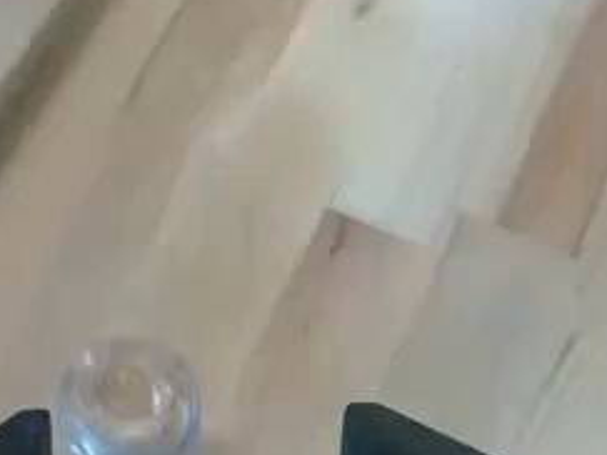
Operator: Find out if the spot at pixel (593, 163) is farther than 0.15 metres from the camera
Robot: yes
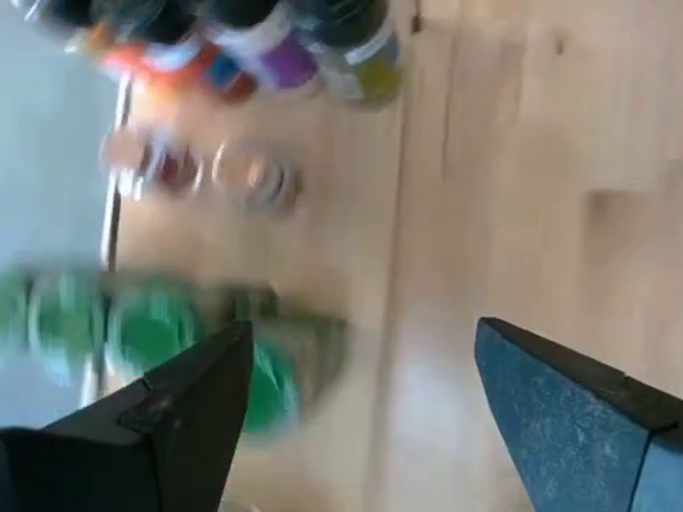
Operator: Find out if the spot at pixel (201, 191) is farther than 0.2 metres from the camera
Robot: yes
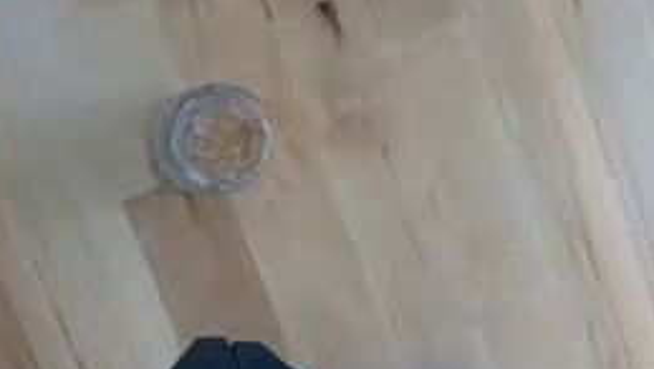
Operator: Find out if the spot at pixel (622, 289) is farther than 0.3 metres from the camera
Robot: yes
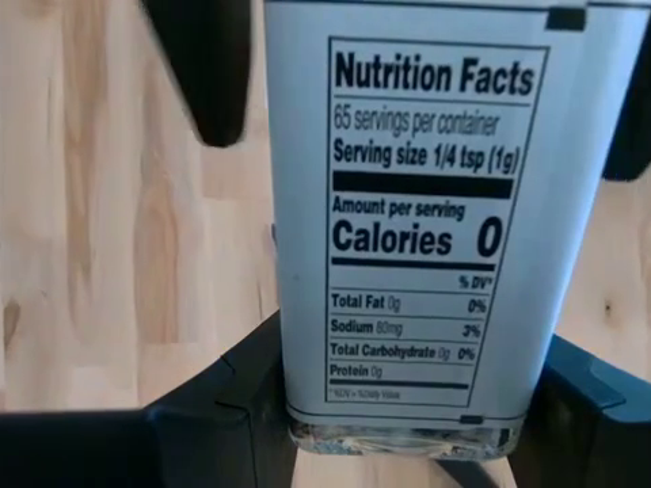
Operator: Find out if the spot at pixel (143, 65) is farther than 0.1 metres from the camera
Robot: yes
